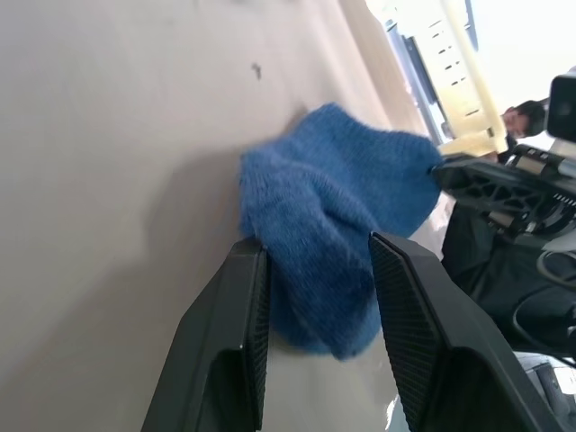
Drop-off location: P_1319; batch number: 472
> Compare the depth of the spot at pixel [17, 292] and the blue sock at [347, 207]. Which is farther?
blue sock at [347, 207]
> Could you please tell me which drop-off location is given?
The drop-off location is P_1319.
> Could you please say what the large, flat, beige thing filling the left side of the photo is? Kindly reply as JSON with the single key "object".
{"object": "table"}
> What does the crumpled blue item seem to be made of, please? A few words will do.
Soft woven fabric
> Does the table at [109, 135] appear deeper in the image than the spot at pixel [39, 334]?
yes
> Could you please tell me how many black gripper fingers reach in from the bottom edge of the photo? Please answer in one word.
Two
